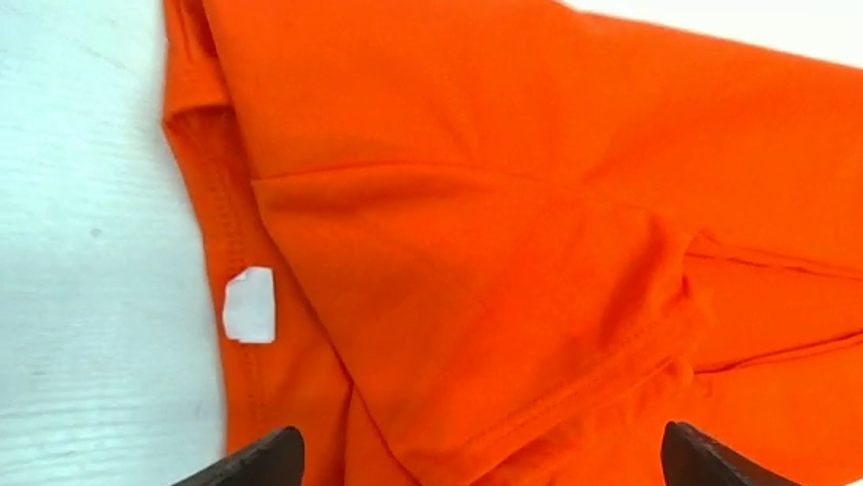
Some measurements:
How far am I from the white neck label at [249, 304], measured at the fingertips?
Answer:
That's about 11.5 centimetres.
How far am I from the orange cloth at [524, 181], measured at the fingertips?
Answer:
That's about 13.5 centimetres.
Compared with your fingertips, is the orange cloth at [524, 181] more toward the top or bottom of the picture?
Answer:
The orange cloth at [524, 181] is nearer the top of the picture than the fingertips.
